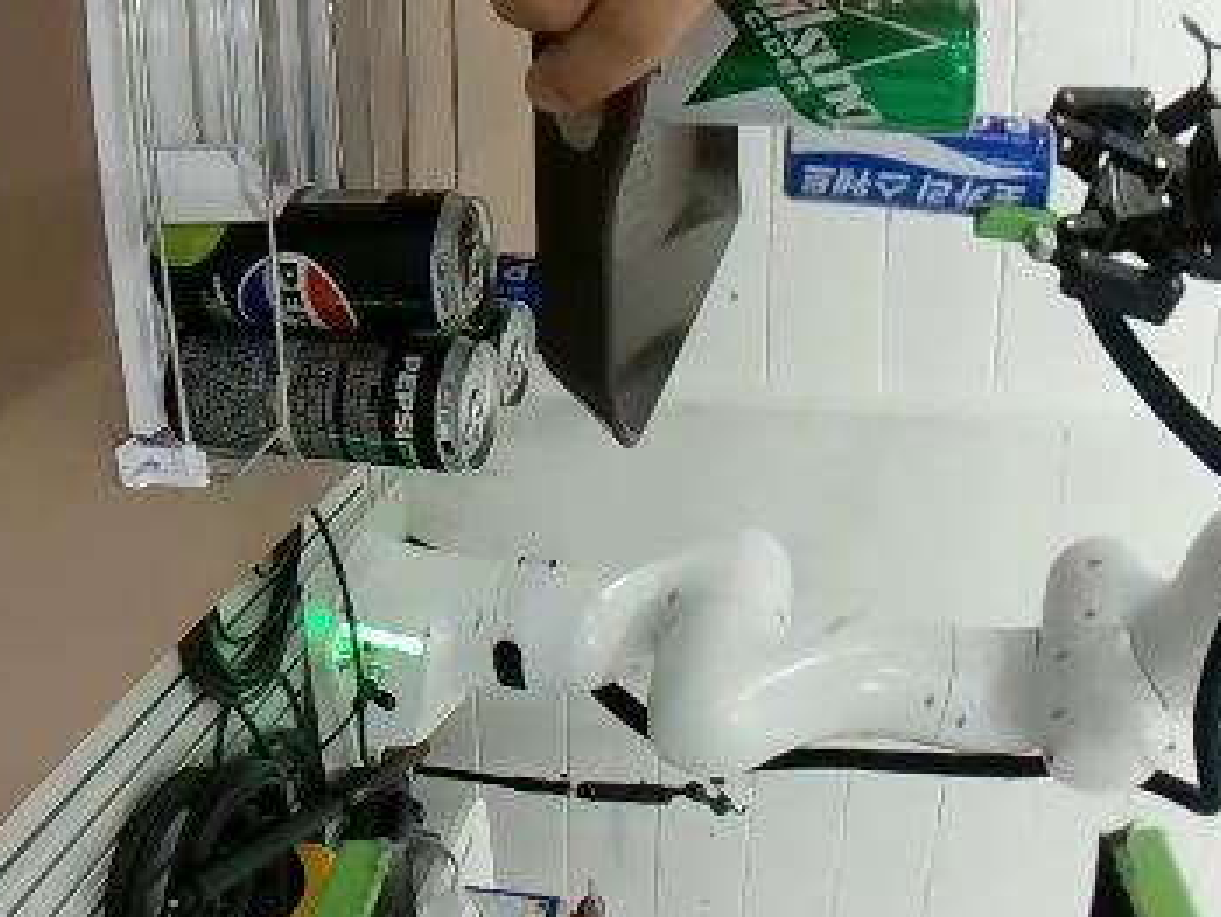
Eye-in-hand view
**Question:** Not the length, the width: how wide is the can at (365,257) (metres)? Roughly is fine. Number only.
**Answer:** 0.05

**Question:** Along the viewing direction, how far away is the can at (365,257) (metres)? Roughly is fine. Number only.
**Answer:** 0.47

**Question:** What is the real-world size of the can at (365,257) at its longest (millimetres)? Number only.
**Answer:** 132

